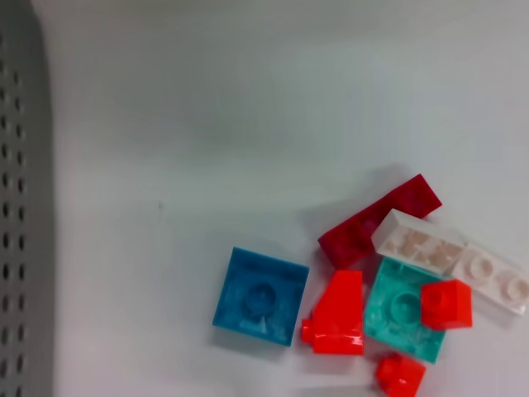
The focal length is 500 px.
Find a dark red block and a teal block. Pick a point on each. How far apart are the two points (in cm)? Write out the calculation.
Dark red block: at (345, 243), depth ≈ 19.9 cm
Teal block: at (392, 316), depth ≈ 19.4 cm
Offset across the image ≈ 3.2 cm
Depth offset = 19.9 − 19.4 = 0.5 cm
Distance = √(offset across the image² + depth offset²) = √(3.2² + 0.5²) = 3.2 cm
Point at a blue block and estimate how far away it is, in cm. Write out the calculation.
Pixel: (259, 301)
Edge pixels: (251, 335), (272, 258)
Apparent span = √((272 − 251)² + (335 − 258)²) = 80 px
Actual span ≈ 3.1 cm
Distance from the camera = focal length × actual span ÷ apparent span = 500 × 3.1 ÷ 80 = 19.4 cm
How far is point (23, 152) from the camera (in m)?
0.185
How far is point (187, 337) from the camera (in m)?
0.205
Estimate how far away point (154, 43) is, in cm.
22.4
